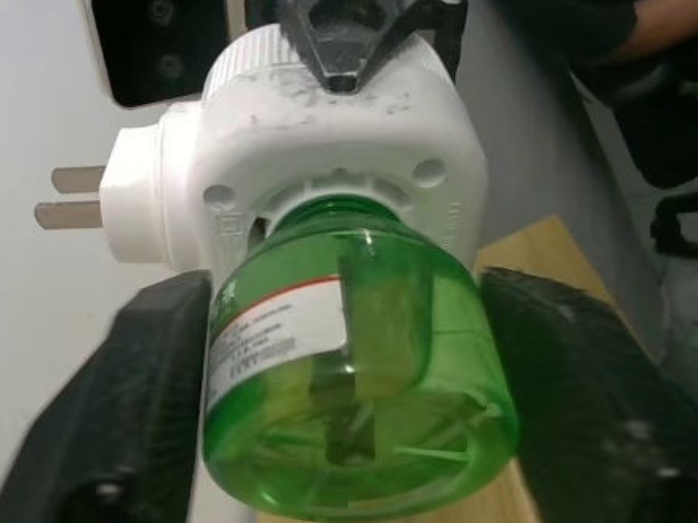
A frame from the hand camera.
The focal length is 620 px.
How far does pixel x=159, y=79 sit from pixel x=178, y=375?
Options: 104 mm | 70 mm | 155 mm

155 mm

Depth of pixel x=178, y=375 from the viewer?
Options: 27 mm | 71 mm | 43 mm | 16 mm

71 mm

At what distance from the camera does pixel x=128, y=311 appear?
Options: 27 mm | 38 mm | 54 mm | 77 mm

77 mm

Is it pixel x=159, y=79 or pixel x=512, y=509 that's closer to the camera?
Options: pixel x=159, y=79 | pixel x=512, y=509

pixel x=159, y=79

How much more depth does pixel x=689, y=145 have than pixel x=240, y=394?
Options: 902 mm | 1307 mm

902 mm

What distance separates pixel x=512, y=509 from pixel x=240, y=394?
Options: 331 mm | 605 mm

331 mm

